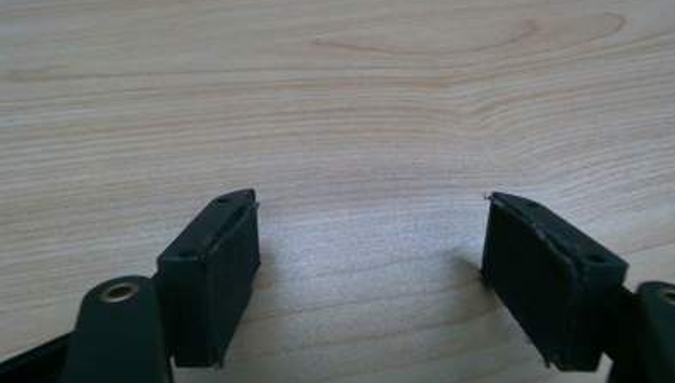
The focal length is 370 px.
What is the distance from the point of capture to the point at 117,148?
12.3cm

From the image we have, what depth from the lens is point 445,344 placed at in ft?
0.311

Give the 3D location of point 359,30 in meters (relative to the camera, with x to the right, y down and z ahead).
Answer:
(0.010, -0.069, 0.159)

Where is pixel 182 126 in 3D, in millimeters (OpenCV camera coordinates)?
(-54, -23, 129)

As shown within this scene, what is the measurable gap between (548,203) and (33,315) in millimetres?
151

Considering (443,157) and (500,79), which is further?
(500,79)

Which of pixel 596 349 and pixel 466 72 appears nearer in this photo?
pixel 596 349

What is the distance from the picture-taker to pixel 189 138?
0.126 metres

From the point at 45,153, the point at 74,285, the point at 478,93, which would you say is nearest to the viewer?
the point at 74,285

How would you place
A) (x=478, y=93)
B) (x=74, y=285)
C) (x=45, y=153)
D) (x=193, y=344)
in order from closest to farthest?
1. (x=193, y=344)
2. (x=74, y=285)
3. (x=45, y=153)
4. (x=478, y=93)

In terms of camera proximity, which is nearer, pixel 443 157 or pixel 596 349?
pixel 596 349

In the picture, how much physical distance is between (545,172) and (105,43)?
0.571 ft

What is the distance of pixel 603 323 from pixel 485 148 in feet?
0.241

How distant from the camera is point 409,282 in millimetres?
103

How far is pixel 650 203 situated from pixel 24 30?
243 mm

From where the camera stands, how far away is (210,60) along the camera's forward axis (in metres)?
0.146

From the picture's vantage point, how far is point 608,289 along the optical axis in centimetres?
6.4

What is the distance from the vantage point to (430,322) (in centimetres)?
9.8

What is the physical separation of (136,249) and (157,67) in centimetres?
7.6

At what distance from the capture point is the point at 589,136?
0.133m

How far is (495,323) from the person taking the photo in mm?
98

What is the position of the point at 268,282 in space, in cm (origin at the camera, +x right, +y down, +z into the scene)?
(-1.9, 2.5, 10.2)

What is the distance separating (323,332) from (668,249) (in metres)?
0.105
